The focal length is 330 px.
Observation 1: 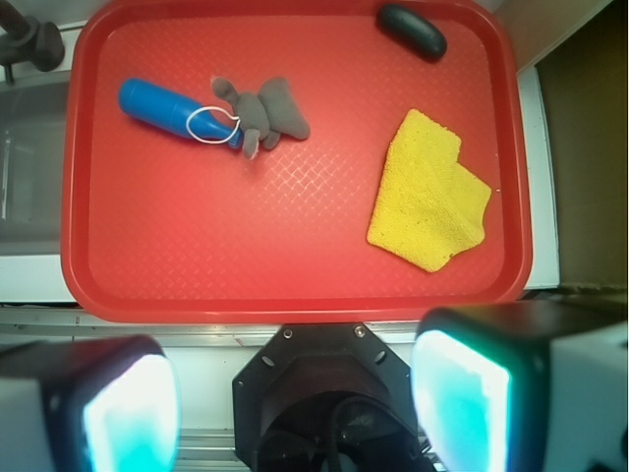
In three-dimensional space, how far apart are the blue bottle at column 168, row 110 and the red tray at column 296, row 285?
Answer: 17.8 centimeters.
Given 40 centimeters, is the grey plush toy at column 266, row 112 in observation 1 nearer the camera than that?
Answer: Yep.
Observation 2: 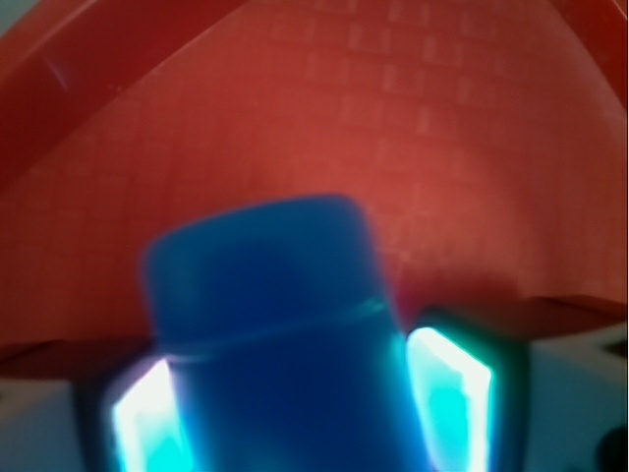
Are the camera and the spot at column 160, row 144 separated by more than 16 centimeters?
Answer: Nope.
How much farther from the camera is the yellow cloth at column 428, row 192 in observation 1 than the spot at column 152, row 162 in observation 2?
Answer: 20.1 centimeters.
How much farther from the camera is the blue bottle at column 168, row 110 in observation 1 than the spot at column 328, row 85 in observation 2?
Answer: 18.7 centimeters.
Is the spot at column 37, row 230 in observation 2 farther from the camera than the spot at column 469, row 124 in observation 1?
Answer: Nope.
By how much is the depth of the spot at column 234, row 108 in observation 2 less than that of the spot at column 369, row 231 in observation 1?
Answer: 21.1 centimeters.
